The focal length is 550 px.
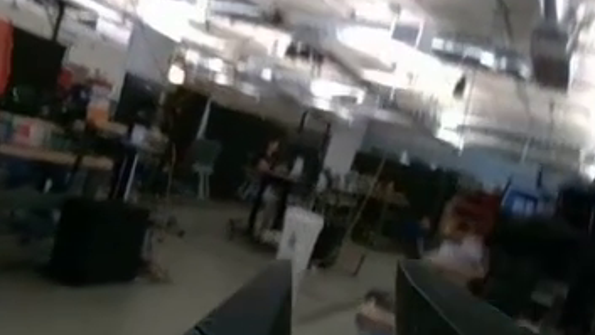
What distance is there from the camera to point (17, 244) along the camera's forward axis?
13.776ft

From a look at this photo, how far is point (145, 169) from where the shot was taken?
513.0 cm

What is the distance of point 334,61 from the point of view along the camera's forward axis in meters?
5.97

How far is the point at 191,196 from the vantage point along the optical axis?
615.5 centimetres

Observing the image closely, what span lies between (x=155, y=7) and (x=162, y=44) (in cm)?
38.0

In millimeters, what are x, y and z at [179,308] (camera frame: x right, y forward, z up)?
(-829, 3801, -996)

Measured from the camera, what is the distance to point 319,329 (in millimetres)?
4141

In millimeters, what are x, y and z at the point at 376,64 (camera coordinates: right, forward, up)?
(844, 5869, 1091)

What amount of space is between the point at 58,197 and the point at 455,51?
151.85 inches

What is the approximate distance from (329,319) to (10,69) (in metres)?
3.24

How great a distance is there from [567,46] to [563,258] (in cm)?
463.2

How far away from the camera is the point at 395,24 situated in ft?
17.80

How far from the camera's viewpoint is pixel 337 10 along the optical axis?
18.031ft

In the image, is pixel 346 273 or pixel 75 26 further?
pixel 346 273

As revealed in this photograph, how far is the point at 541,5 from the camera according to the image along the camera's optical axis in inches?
164.42

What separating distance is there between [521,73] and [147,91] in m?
3.73

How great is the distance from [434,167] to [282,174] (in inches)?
64.75

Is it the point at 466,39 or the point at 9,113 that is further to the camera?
the point at 466,39

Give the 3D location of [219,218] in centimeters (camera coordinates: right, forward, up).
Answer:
(-90.6, 638.1, -59.5)

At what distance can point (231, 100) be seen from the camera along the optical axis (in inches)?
241.38

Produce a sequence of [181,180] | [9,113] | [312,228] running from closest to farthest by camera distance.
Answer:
[9,113], [312,228], [181,180]

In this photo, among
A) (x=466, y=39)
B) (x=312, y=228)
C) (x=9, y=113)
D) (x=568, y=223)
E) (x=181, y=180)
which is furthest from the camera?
(x=181, y=180)

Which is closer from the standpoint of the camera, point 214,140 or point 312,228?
point 312,228
